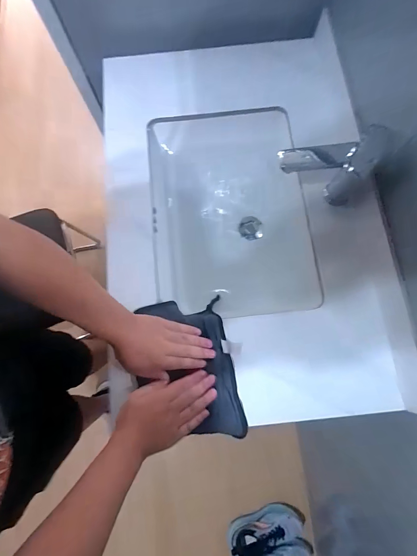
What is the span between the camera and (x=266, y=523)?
3.430ft

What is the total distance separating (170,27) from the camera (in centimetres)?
72.7

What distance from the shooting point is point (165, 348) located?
468 millimetres

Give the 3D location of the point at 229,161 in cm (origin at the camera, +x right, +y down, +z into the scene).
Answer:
(4.9, -27.5, 66.9)

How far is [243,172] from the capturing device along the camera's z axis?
0.675 m

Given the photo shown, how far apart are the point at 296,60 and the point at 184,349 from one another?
697mm

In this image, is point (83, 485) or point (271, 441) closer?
point (83, 485)

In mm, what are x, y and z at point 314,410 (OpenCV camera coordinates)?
(174, 218, 463)

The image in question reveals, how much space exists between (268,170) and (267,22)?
1.251ft

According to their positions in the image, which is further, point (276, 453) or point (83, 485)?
point (276, 453)

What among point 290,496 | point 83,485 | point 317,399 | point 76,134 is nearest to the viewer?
point 83,485

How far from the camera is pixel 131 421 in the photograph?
1.396 ft

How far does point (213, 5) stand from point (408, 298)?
79.5cm

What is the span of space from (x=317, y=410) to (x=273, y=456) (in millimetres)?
852

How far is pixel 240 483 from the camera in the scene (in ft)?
3.801

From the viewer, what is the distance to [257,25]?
71.7cm

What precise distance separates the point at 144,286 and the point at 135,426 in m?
0.239

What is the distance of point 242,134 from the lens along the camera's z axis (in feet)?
2.099

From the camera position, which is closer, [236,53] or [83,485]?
[83,485]

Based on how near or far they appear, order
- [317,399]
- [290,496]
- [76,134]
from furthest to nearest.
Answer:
[76,134] → [290,496] → [317,399]

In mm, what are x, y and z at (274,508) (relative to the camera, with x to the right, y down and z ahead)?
(251, 879, 1078)

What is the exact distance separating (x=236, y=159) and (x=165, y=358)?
1.572 ft

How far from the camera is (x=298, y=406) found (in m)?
0.468
